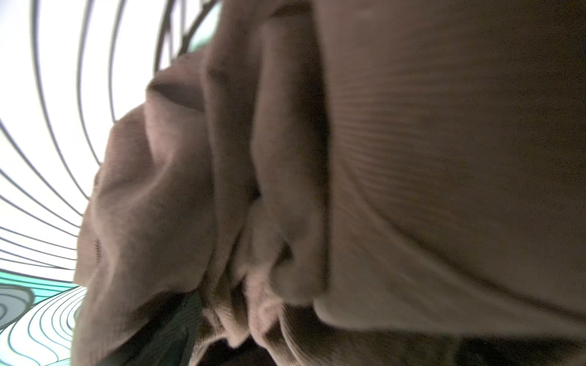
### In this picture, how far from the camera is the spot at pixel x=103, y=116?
11.0 cm.

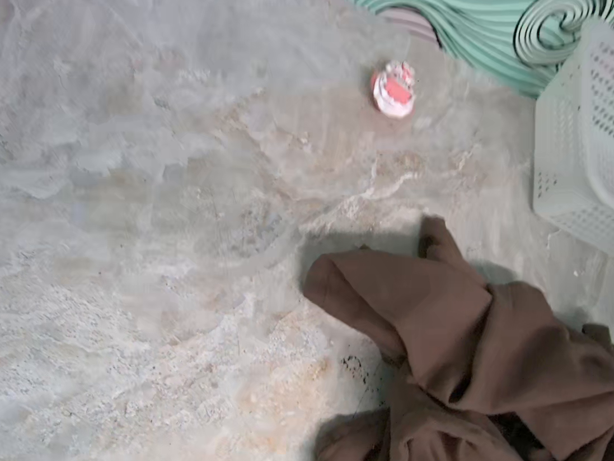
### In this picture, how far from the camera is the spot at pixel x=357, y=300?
32.5 cm.

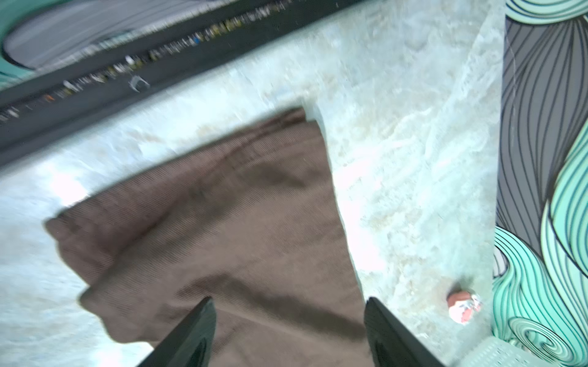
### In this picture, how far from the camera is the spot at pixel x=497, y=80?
28.3 cm.

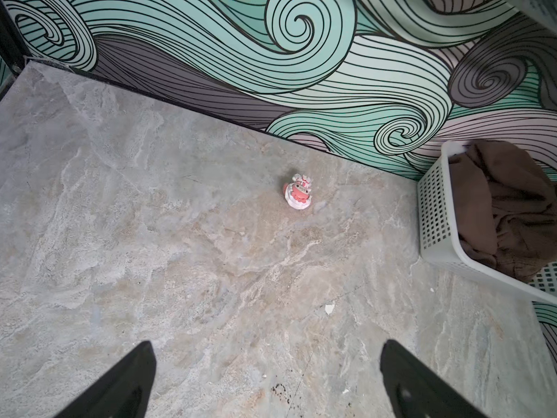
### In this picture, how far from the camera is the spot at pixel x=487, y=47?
37.3 cm.

